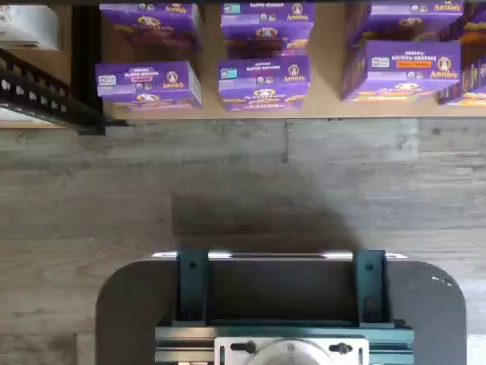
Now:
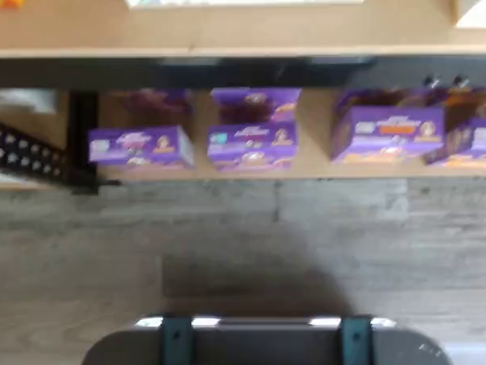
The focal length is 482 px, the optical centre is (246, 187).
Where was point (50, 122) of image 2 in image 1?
[53, 57]
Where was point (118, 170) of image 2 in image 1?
[125, 109]
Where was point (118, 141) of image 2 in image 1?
[125, 77]
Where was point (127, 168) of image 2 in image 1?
[134, 106]
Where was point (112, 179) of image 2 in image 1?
[119, 118]
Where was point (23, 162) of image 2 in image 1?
[31, 96]
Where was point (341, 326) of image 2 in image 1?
[354, 258]
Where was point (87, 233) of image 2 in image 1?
[96, 173]
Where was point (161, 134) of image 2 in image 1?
[169, 70]
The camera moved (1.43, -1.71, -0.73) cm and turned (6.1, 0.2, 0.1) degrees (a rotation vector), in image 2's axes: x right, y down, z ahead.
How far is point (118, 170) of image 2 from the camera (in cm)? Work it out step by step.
In image 1: (125, 109)
Lens distortion: small
With the camera's turn undone = (125, 109) rotated by (-6.1, -0.2, -0.1) degrees = (125, 161)
Parallax in y = 161 - 170 = -9 px, too small to triangulate
Depth by eye ≈ 95.9 cm
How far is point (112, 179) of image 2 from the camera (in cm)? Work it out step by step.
In image 1: (119, 118)
Lens distortion: small
With the camera's turn undone = (119, 118) rotated by (-6.1, -0.2, -0.1) degrees = (118, 170)
Parallax in y = 170 - 179 = -9 px, too small to triangulate
Depth by eye ≈ 97.4 cm
